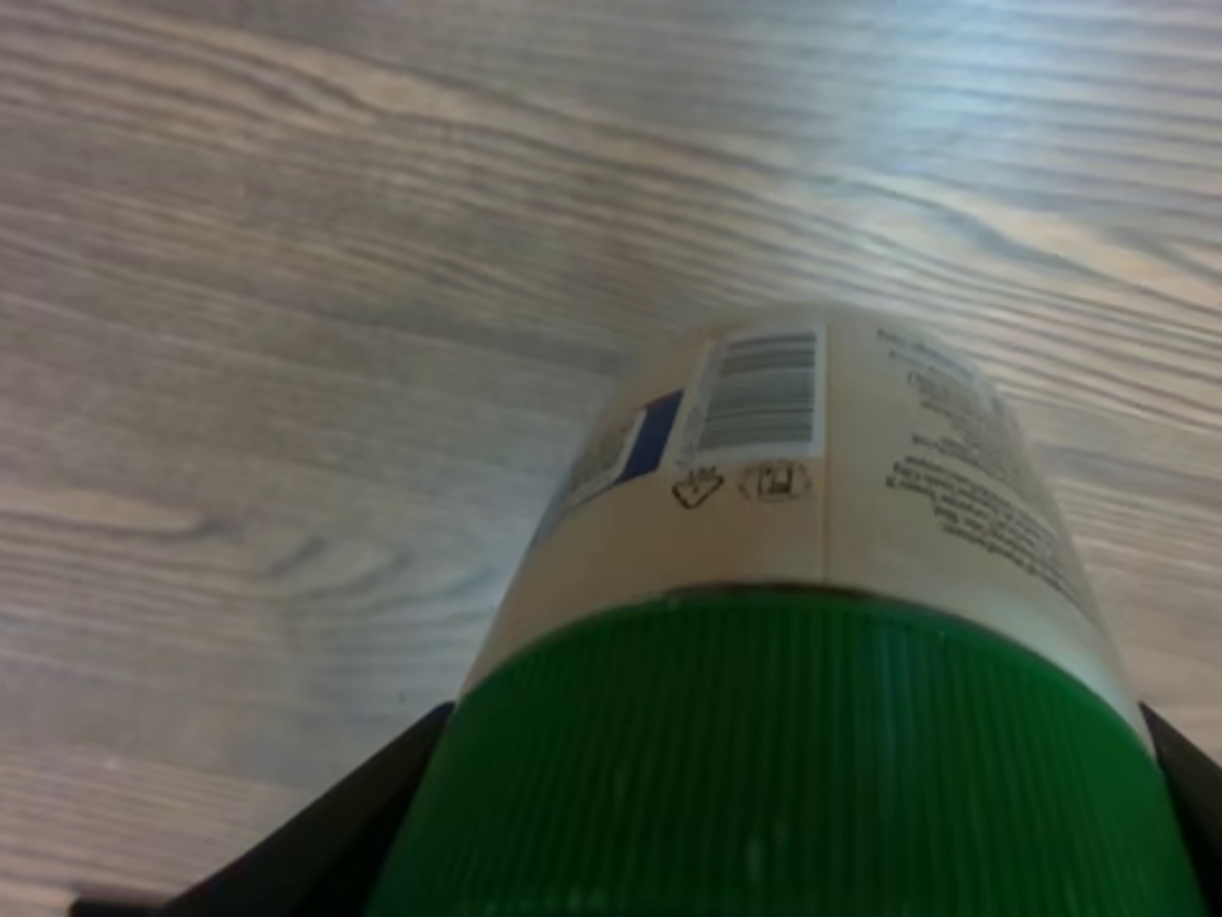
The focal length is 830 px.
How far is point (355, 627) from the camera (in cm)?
31.6
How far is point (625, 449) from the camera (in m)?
0.086
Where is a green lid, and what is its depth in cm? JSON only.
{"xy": [747, 750], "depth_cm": 5.1}
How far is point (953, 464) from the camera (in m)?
0.079
